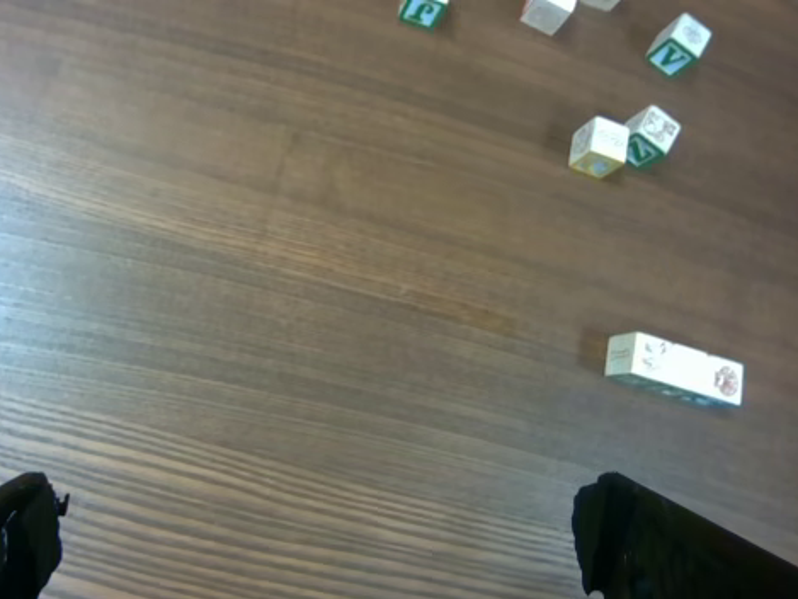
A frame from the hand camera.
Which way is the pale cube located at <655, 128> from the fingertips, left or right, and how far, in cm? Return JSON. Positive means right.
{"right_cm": 25.1}
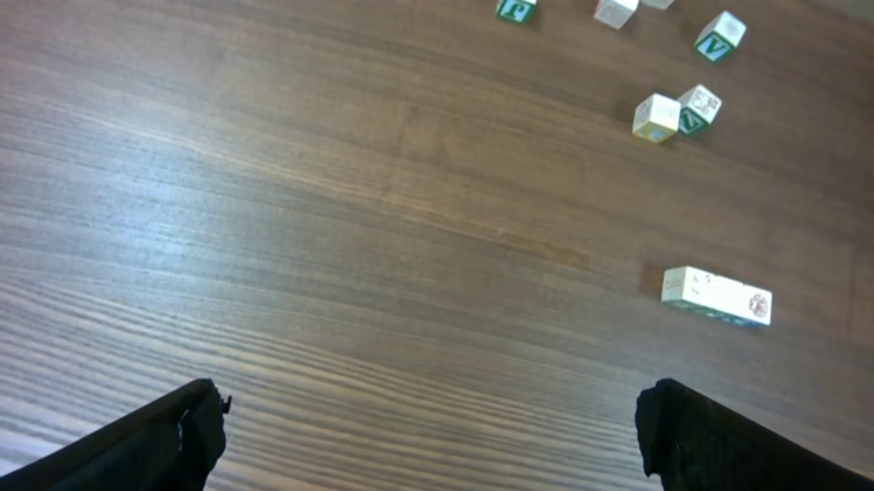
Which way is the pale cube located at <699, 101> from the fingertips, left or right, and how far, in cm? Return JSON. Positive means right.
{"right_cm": 24.9}
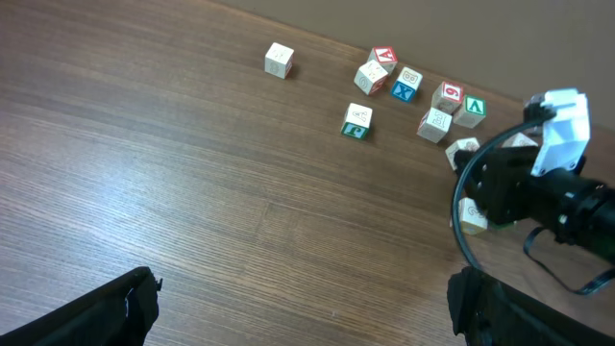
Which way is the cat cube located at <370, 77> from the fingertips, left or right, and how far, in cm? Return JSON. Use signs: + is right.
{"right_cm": 8.3}
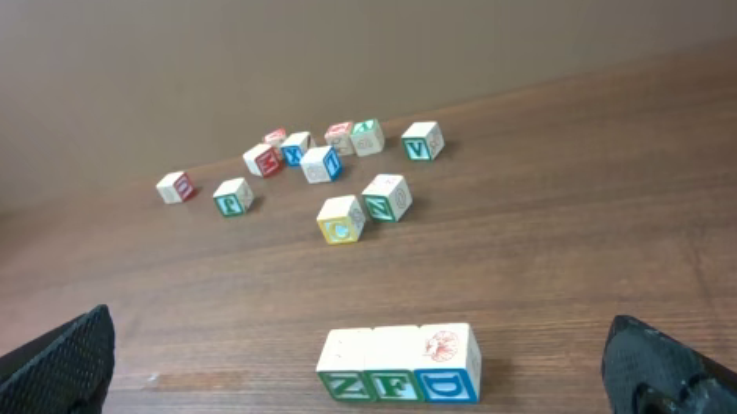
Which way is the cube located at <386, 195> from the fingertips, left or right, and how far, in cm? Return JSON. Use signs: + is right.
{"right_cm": 2.2}
